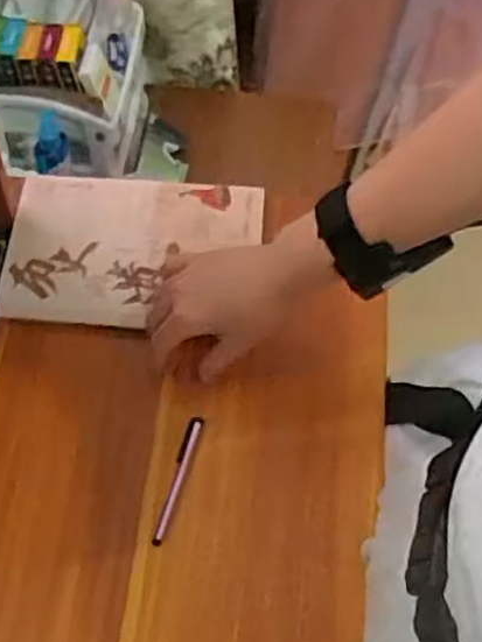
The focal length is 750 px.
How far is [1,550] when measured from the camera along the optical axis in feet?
1.67

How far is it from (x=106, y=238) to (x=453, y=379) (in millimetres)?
305

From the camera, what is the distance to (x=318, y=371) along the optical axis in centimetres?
57.0

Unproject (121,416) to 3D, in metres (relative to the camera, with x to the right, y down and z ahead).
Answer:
(-0.094, 0.076, 0.576)

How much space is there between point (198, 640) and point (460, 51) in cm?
118.5

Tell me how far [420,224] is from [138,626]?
31.3 cm

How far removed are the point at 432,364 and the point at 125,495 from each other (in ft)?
0.77

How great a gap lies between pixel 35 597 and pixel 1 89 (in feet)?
1.91

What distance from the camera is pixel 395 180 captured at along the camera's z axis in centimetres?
46.0

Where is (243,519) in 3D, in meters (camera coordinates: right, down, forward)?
(0.000, 0.143, 0.534)

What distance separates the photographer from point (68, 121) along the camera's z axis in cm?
86.8

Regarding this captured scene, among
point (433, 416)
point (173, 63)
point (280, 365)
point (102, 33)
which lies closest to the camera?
point (433, 416)

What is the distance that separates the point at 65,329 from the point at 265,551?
0.23m

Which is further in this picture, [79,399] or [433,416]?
[79,399]

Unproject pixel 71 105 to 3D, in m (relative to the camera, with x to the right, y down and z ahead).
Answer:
(-0.192, -0.239, 0.847)

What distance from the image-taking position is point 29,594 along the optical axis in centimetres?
49.5

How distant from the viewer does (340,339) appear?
0.57 m

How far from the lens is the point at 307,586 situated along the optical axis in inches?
20.25

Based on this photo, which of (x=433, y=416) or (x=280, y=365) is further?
(x=280, y=365)

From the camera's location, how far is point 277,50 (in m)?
1.26

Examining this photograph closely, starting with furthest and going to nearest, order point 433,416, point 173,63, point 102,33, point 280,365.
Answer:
point 173,63 → point 102,33 → point 280,365 → point 433,416

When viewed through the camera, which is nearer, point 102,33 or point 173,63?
point 102,33

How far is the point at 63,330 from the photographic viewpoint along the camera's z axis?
0.60 meters
